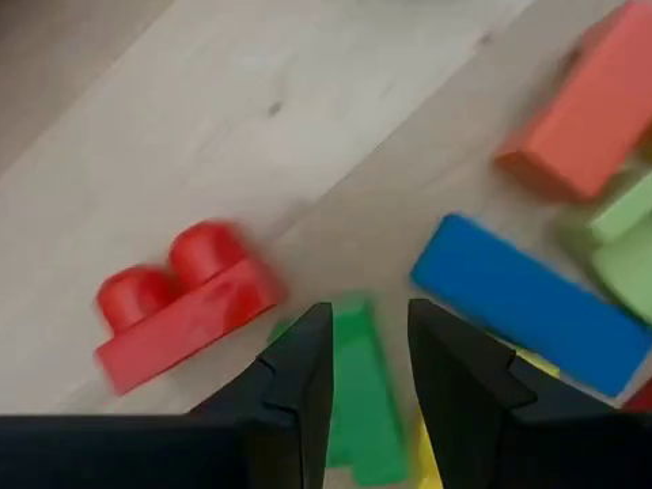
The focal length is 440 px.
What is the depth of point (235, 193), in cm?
17.3
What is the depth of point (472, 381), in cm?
6.8
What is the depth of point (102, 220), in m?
0.173
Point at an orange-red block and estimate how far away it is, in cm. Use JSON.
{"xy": [641, 52], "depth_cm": 14.2}
